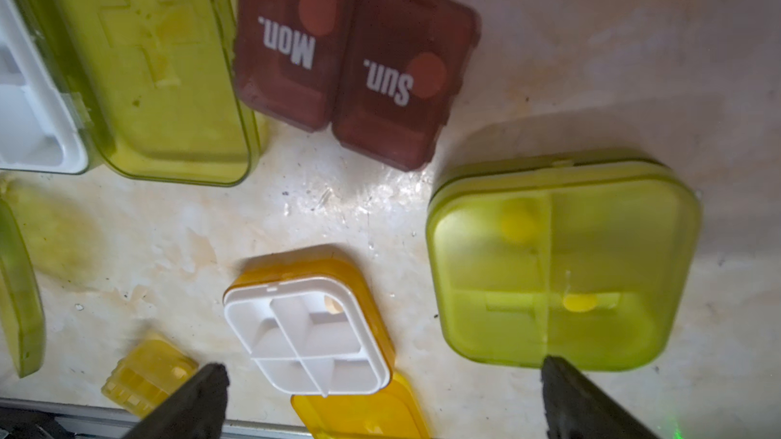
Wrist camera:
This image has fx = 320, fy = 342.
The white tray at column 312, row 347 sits 5.9 centimetres from the gripper's fingertips.
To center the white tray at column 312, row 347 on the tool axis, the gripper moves 3.1 centimetres left and 3.0 centimetres down.
